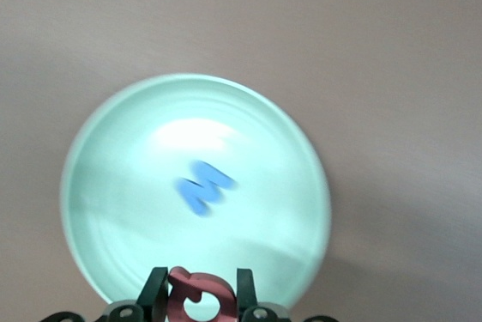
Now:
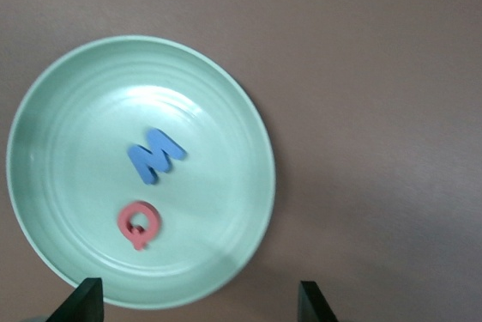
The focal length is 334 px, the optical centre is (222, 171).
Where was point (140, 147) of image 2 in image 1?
[188, 181]
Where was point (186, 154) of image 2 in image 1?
[235, 183]
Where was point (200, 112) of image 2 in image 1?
[246, 141]
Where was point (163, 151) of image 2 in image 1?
[212, 183]
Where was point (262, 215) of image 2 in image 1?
[319, 240]
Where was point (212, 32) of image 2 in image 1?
[251, 63]
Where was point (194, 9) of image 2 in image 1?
[232, 43]
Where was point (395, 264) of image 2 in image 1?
[458, 278]
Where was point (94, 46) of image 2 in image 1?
[141, 88]
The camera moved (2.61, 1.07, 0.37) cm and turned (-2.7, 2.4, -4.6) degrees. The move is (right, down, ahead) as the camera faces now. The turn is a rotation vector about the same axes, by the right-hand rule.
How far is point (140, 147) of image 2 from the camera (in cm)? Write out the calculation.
Same point in image 1: (188, 181)
Lens distortion: small
Corrected for the turn = (188, 181) rotated by (2.7, -2.4, 4.6) degrees = (174, 162)
Parallax in x = 174 − 140 = 34 px
Pixels from centre = 174 − 222 = -48 px
Depth = (focal length × move right − pixels from centre × move ahead) / parallax = (334 × 2.61 − (-48) × 0.37) / 34 = (871.74 − (-17.76)) / 34 = 889.5 / 34 = 26.2 cm
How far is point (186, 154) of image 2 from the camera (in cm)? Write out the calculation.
Same point in image 1: (235, 183)
Lens distortion: small
Corrected for the turn = (235, 183) rotated by (2.7, -2.4, 4.6) degrees = (221, 168)
Parallax in x = 221 − 186 = 35 px
Pixels from centre = 221 − 222 = -1 px
Depth = (focal length × move right − pixels from centre × move ahead) / parallax = (334 × 2.61 − (-1) × 0.37) / 35 = (871.74 − (-0.37)) / 35 = 872.11 / 35 = 24.9 cm
